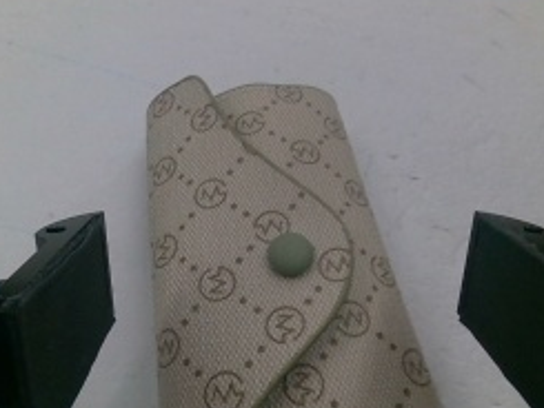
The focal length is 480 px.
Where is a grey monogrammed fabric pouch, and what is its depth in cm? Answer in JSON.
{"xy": [294, 375], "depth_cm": 10.3}
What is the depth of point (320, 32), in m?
0.205
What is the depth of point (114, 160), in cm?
16.5
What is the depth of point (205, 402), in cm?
9.8
